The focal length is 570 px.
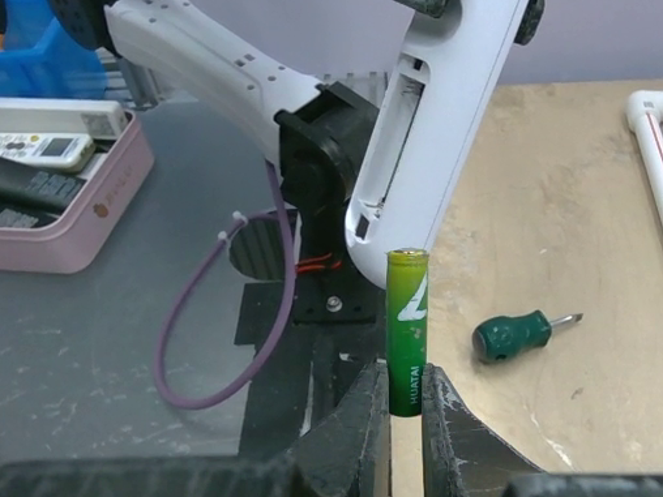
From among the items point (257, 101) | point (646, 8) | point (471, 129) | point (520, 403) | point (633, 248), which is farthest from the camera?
point (646, 8)

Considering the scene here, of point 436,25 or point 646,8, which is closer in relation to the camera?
point 436,25

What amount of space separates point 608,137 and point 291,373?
430mm

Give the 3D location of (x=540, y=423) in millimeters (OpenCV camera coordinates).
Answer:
(151, 126, 386)

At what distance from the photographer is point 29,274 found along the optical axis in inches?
22.26

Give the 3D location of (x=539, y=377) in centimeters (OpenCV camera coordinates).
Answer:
(15.8, 9.8, 41.0)

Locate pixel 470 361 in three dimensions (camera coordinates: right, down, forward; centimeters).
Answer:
(10.9, 8.9, 43.0)

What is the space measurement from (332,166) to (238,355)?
0.171 metres

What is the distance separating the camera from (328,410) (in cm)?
42.3

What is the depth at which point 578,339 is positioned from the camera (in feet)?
1.405

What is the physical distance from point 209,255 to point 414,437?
471 millimetres

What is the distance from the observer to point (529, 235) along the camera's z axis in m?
0.513

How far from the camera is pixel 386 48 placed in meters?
0.716

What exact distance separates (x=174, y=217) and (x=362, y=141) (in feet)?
0.820

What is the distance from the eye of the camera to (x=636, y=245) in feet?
1.594

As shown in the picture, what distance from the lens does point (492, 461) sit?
0.256 ft

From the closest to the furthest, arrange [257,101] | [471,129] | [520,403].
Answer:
[471,129]
[520,403]
[257,101]

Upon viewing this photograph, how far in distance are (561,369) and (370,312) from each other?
16.1cm

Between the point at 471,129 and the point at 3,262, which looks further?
the point at 3,262

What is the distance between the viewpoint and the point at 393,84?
191 millimetres

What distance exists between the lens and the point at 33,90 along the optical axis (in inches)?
25.74

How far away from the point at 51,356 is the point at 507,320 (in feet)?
1.210
